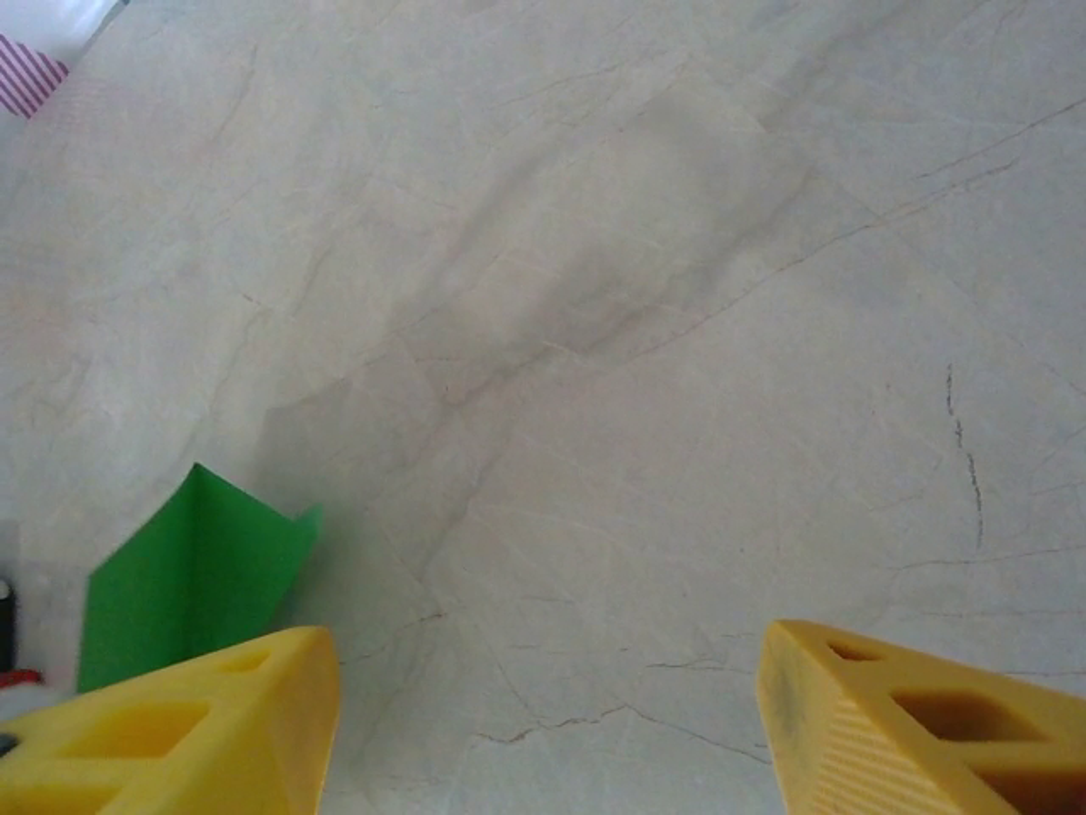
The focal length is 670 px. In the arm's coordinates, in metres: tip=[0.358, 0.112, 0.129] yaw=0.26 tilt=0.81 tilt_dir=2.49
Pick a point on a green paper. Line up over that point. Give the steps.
Green paper: pixel (194, 586)
Spot straight below the gripper: (767, 581)
Offset right in the picture ≈ -0.245 m
Offset up in the picture ≈ -0.012 m
Picture right, in the arm's axes = (cos(yaw), sin(yaw)) = (cos(0.26), sin(0.26)) = (0.966, 0.257)
Picture up, in the arm's axes = (-sin(yaw), cos(yaw)) = (-0.257, 0.966)
Move = offset right × picture right + offset up × picture up = -0.245 × (0.966, 0.257) + (-0.012) × (-0.257, 0.966) = (-0.234, -0.075) m
Goal = tip + move = (0.358, 0.112) + (-0.234, -0.075) = (0.124, 0.037) m
Length of the move = √((-0.234)² + (-0.075)²) = 0.246 m
Lined up before moving (within 0.02 m)? 0.246 ≥ 0.02, so no
